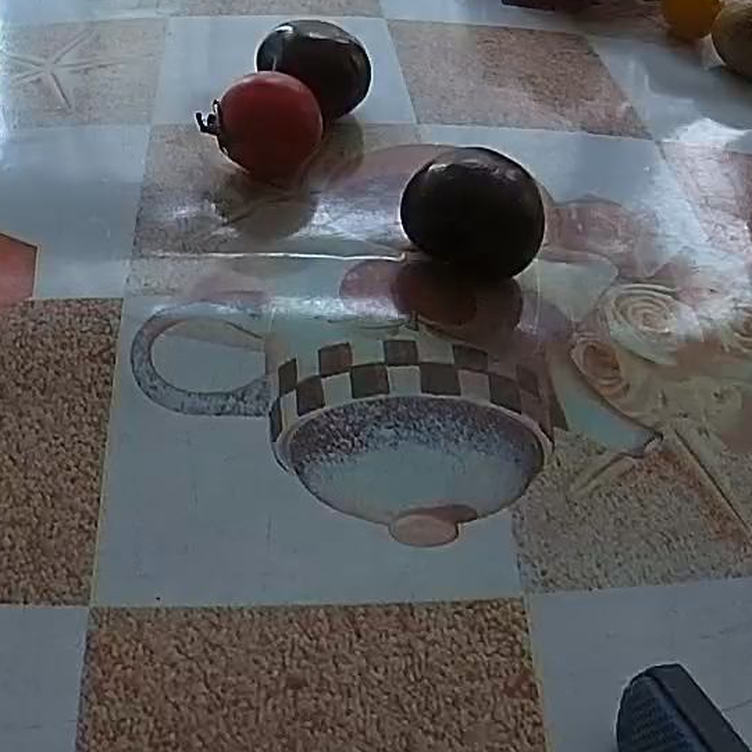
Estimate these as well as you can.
Prompt: To widen the gap between the red tomato at 274,121 and the dark plum by moving only the red tomato at 274,121, should it be shoved right or left in the image?
Response: left

Prompt: Which horizontal direction in the image must a gripper holding the dark plum go to deliver it to the red tomato at 274,121, right or left?
Response: left

